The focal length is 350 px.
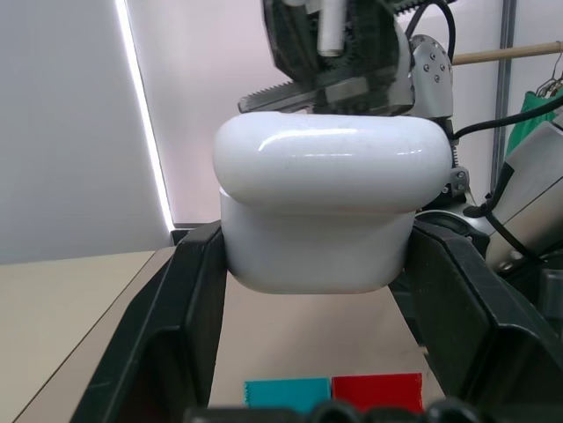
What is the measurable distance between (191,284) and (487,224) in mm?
293

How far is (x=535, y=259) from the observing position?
0.877 feet

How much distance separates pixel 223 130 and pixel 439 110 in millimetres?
251

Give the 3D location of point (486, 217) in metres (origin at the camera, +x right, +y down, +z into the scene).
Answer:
(0.173, 0.003, 0.291)

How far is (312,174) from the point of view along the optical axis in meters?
0.069

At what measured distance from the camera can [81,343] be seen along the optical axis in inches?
16.36

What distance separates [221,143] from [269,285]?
0.041 m

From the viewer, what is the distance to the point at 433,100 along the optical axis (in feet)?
0.882

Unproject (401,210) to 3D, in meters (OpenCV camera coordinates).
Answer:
(0.027, -0.001, 0.077)

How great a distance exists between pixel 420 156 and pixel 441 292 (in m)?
0.029

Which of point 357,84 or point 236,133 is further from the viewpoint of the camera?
point 357,84

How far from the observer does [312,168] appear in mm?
69

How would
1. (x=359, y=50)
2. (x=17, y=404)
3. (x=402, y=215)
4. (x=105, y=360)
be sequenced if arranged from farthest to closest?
(x=17, y=404) → (x=359, y=50) → (x=402, y=215) → (x=105, y=360)

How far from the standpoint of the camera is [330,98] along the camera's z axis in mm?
148

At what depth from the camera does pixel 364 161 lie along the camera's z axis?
7.0cm

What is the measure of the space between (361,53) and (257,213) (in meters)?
0.093

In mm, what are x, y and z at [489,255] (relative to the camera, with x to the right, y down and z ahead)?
(176, 35, 290)

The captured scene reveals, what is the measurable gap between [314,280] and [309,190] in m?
0.031

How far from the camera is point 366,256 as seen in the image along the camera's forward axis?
0.088m

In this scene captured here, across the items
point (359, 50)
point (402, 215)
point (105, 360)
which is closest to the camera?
point (105, 360)

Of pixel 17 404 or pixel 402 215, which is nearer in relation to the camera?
pixel 402 215

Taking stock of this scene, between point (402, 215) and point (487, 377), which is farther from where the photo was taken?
point (402, 215)

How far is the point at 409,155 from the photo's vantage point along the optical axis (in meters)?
0.070
